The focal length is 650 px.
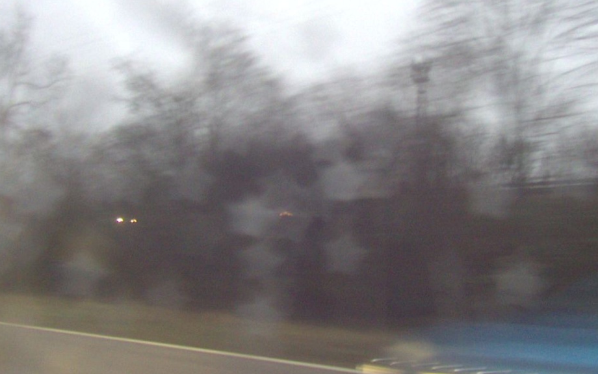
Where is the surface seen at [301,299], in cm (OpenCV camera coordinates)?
(7, 266, 1555)

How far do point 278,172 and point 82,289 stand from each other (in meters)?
9.19

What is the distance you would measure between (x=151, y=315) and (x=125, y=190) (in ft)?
21.2

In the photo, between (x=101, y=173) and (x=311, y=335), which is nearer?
(x=311, y=335)

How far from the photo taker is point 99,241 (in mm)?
21419

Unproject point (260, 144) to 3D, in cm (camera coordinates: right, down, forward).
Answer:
(-104, -110, 1745)

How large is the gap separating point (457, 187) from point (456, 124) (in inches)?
150

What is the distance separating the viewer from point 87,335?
10543mm

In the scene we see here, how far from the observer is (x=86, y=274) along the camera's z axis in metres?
21.0

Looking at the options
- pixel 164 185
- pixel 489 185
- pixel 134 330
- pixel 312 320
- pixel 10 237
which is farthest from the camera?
pixel 10 237

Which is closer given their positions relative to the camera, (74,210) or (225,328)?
(225,328)

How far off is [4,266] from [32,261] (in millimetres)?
2013

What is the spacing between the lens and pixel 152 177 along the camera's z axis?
65.3 feet

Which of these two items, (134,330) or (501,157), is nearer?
(134,330)

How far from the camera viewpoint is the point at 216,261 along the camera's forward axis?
17.2m

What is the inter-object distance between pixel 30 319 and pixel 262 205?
598 cm

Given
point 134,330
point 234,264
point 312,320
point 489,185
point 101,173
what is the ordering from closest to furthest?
point 134,330 → point 489,185 → point 312,320 → point 234,264 → point 101,173

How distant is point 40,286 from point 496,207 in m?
16.1

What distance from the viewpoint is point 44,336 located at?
422 inches

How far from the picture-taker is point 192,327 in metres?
11.9

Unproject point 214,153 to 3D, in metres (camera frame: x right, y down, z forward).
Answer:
(-2.33, -0.87, 17.86)

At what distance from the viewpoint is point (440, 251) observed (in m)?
12.9

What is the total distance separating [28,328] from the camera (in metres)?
11.7
